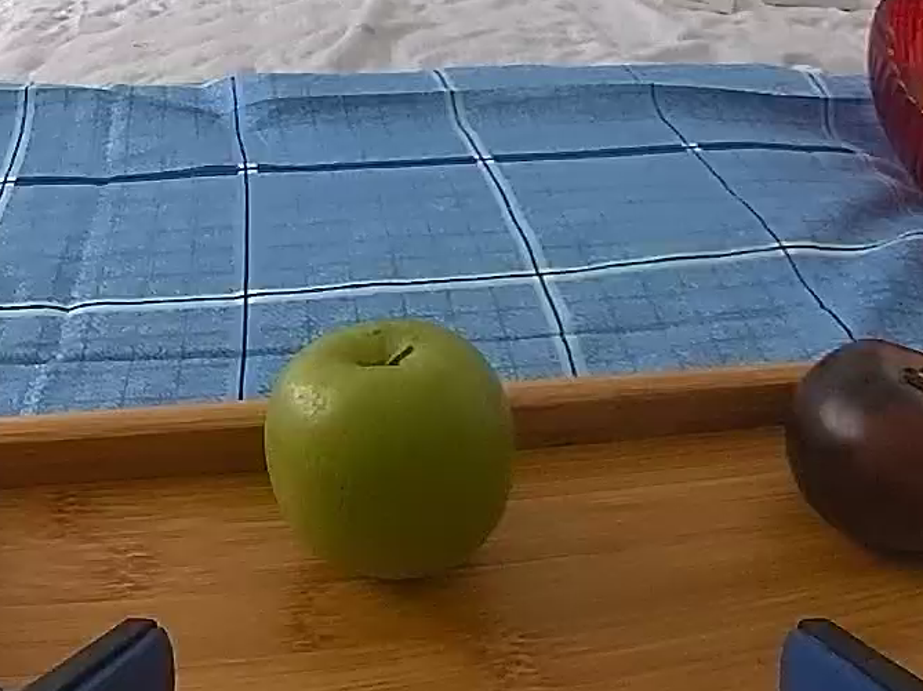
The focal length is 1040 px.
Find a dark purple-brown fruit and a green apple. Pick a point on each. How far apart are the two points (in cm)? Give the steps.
Dark purple-brown fruit: at (896, 444), depth ~ 25.1 cm
Green apple: at (389, 450), depth ~ 21.9 cm
Difference in the image plane ~ 12.6 cm
Depth difference = 25.1 - 21.9 = 3.2 cm
Straight-line distance = sqrt(difference in the image plane**2 + depth difference**2) = sqrt(12.6**2 + 3.2**2) = 13.0 cm
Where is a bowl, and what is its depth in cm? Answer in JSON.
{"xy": [919, 62], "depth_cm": 49.0}
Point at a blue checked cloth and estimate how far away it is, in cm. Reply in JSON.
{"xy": [75, 231], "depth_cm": 38.8}
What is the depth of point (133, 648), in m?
0.130
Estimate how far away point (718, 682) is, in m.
0.232
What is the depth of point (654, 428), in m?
0.302
